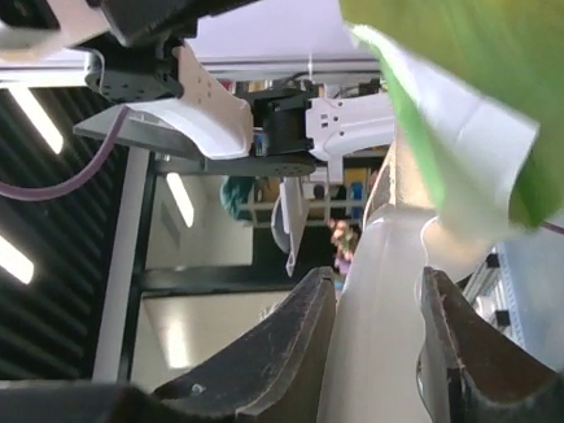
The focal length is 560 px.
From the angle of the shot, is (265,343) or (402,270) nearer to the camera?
(265,343)

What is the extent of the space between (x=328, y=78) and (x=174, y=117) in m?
0.488

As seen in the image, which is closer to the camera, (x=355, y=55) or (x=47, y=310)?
(x=355, y=55)

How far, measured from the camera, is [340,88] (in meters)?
0.967

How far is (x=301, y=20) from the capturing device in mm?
893

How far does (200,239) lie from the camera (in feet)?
14.257

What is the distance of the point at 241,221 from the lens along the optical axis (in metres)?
4.365

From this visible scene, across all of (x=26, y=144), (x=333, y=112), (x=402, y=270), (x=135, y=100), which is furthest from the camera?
(x=26, y=144)

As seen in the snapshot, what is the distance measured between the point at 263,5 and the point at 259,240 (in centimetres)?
351.9

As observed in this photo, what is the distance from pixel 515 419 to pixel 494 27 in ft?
0.499

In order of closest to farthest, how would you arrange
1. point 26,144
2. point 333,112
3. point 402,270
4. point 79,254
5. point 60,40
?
1. point 402,270
2. point 60,40
3. point 333,112
4. point 26,144
5. point 79,254

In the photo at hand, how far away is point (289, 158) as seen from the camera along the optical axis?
2.141 ft

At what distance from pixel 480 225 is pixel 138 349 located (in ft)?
14.339

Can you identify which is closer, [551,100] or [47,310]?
[551,100]

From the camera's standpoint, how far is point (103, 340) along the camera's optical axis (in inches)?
159.16

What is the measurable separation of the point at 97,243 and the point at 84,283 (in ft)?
0.981

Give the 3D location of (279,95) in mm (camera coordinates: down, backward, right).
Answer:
(-137, -665, 0)

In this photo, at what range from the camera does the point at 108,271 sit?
420.7 cm

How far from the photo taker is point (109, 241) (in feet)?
14.102

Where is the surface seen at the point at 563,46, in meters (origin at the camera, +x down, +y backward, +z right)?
(-0.052, -0.162, 0.088)

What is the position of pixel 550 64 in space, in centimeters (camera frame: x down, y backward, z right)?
(-4.6, -16.1, 8.3)

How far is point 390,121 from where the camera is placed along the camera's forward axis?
0.599 m
